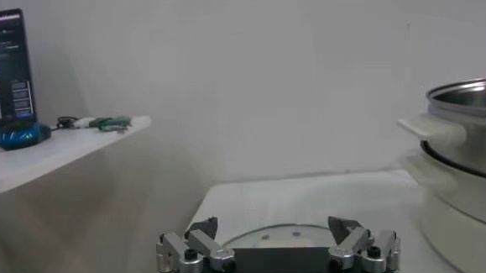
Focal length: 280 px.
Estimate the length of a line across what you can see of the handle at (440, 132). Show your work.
Real size ≈ 8.7 cm
Edge pixels: (398, 120), (465, 140)
Size in pixels = √((465 − 398)² + (140 − 120)²) = 70 px
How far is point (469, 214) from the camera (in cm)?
31.6
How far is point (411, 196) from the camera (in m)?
0.548
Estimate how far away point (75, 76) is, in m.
0.699
